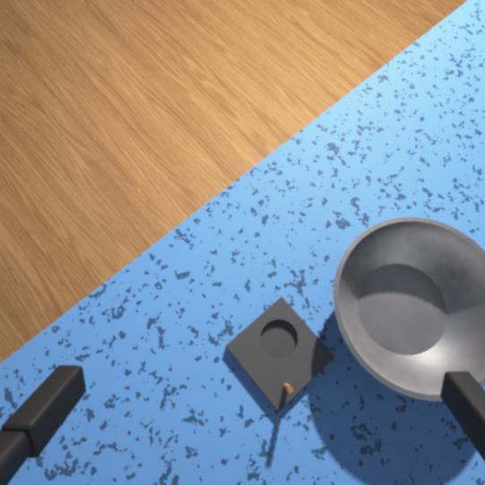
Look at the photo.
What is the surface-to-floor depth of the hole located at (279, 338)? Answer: roughly 6 mm
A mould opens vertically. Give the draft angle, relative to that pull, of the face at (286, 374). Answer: roughly 90 deg
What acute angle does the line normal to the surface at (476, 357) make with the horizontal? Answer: roughly 32 deg
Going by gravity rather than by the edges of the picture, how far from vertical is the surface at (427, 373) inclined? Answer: roughly 39 deg
